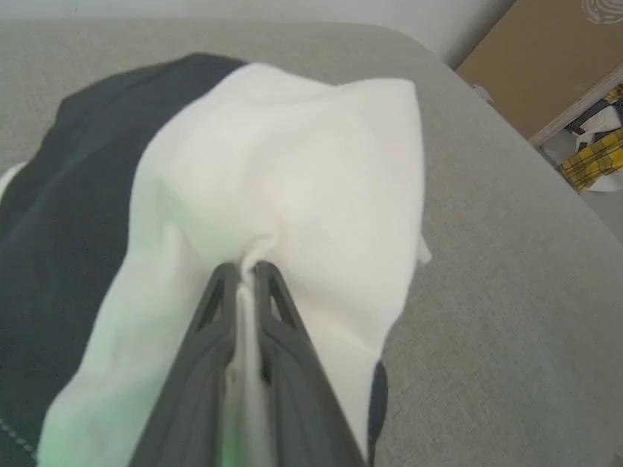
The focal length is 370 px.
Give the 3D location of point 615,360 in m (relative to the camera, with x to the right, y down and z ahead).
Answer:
(0.251, 0.105, 0.334)

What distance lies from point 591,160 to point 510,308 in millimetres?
1163

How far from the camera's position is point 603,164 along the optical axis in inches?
45.98

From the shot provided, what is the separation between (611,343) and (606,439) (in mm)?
91

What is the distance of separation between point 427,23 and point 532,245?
53.2cm

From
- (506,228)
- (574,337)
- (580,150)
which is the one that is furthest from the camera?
(580,150)

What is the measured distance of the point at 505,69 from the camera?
0.865 metres

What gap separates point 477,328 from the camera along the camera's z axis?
0.864 ft

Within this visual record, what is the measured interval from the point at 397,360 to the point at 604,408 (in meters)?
0.199

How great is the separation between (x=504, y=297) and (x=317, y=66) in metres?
0.265

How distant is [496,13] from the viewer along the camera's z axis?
806mm

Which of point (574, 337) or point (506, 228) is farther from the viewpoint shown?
point (506, 228)

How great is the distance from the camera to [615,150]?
1161 millimetres

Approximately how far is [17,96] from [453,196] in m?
0.331

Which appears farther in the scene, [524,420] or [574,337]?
[574,337]

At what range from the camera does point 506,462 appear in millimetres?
227

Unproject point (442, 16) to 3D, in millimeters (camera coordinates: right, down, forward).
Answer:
(245, -411, 713)

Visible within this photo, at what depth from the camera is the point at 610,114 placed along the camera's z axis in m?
1.151

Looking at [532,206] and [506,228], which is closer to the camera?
[506,228]

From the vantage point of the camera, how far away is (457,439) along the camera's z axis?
0.212m

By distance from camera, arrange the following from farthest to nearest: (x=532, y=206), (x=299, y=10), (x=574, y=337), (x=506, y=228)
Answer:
(x=299, y=10)
(x=532, y=206)
(x=506, y=228)
(x=574, y=337)

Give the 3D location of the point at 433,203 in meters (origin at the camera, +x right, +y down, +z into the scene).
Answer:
(0.097, -0.024, 0.315)

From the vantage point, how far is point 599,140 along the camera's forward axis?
46.44 inches
